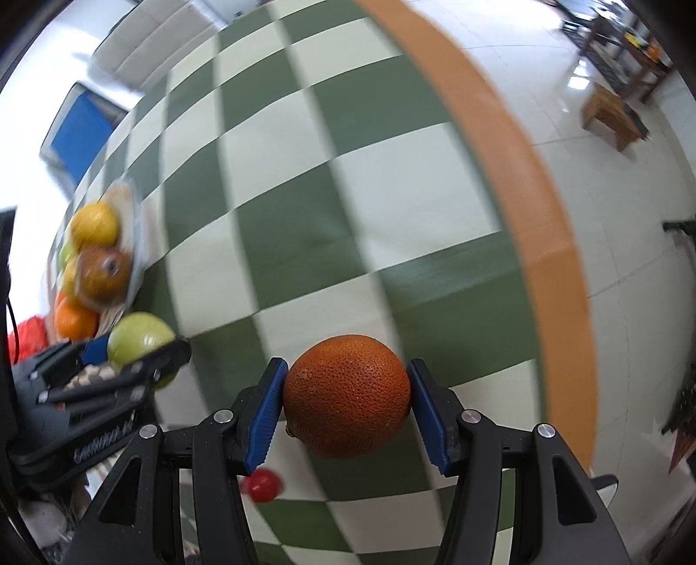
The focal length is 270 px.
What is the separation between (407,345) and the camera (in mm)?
140

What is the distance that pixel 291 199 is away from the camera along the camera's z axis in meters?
0.156

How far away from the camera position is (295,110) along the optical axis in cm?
15.4

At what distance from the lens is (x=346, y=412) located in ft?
0.286

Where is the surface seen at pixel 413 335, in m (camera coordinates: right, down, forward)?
(0.036, 0.022, 0.139)

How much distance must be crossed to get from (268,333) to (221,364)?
5.0 centimetres

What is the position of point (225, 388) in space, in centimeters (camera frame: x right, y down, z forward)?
(-8.8, 6.8, 17.4)

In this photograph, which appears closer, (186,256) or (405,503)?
(405,503)

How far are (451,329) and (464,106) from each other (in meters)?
0.137

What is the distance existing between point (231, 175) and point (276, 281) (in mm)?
89

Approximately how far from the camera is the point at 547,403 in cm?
11.6

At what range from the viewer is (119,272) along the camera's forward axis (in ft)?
0.540

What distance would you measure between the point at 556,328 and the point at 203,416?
25.7 centimetres

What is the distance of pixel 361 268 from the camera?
0.146m

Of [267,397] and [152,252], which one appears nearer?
[267,397]

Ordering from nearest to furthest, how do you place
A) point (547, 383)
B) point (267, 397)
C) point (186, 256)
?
1. point (267, 397)
2. point (547, 383)
3. point (186, 256)

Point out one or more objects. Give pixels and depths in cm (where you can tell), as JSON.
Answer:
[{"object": "red bag", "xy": [26, 337]}, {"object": "dark orange", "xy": [348, 396], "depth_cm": 8.8}, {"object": "green apple", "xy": [135, 341], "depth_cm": 14.4}]

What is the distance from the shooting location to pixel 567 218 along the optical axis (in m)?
0.111
